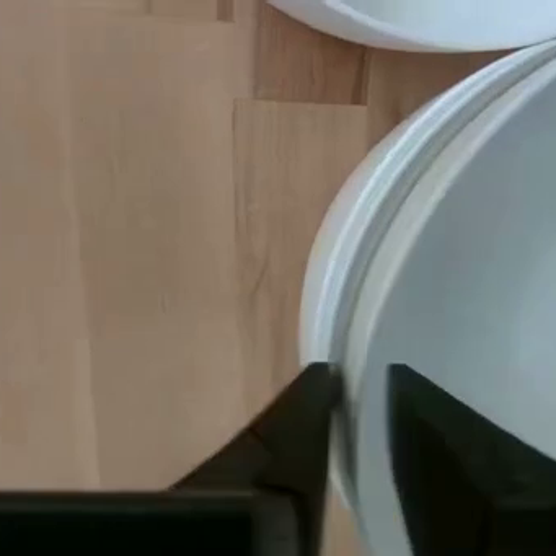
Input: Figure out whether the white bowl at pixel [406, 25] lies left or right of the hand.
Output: The white bowl at pixel [406, 25]? right.
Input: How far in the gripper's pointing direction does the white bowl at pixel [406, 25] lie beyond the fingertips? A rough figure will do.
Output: Looks like 83 mm.
